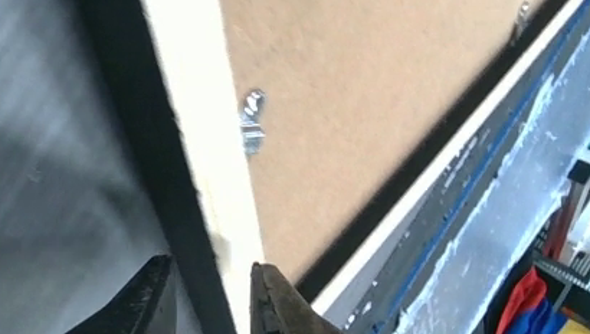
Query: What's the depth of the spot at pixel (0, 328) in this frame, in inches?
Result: 4.9
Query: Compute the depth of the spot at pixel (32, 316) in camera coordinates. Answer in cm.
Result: 13.1
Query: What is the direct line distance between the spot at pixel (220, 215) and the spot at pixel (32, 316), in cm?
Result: 4.8
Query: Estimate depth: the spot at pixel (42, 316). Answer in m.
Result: 0.134
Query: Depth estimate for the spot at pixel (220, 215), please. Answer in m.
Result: 0.144
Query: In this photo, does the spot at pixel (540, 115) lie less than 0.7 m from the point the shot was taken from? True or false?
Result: True
